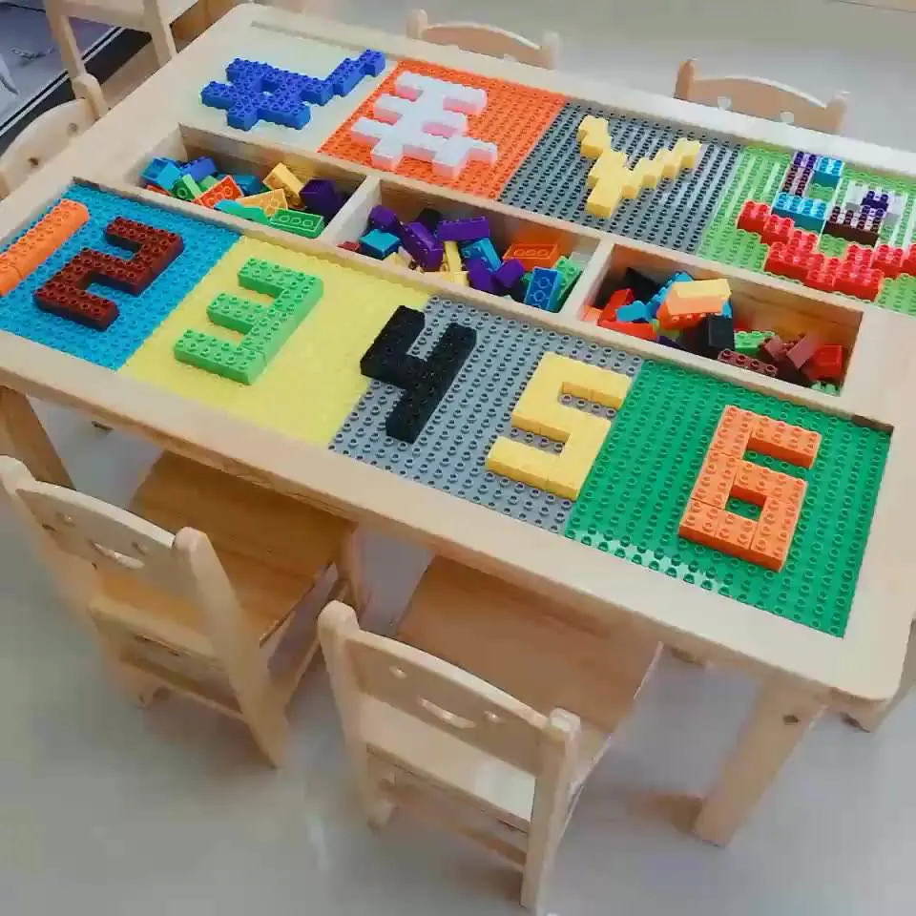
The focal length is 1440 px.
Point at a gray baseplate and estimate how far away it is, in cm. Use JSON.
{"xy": [476, 413], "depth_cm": 136.0}
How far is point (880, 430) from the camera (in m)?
1.339
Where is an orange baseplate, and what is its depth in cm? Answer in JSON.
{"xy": [490, 125], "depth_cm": 166.9}
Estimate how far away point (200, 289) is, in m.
1.467
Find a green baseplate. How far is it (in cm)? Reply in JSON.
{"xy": [668, 479], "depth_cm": 130.7}
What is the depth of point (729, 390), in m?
1.374
